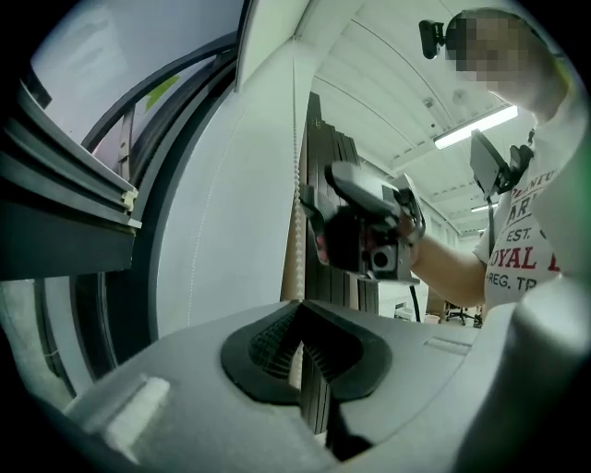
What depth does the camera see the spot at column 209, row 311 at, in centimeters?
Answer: 22.1 centimeters
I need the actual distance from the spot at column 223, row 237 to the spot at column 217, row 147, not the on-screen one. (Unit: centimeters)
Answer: 20.7 centimeters
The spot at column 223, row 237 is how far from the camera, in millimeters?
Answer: 248 millimeters
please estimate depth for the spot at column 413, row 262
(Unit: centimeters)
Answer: 17.7 centimeters
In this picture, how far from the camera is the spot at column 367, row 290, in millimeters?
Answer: 553 millimeters
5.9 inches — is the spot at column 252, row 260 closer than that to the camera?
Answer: no
